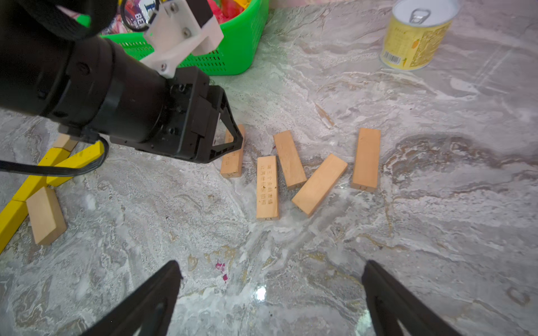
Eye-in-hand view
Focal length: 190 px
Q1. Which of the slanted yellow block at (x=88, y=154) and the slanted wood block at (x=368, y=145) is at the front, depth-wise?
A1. The slanted wood block

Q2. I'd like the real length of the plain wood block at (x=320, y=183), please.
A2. 75 mm

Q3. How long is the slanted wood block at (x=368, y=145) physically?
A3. 76 mm

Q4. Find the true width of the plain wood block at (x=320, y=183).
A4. 26 mm

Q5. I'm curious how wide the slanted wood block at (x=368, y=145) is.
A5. 25 mm

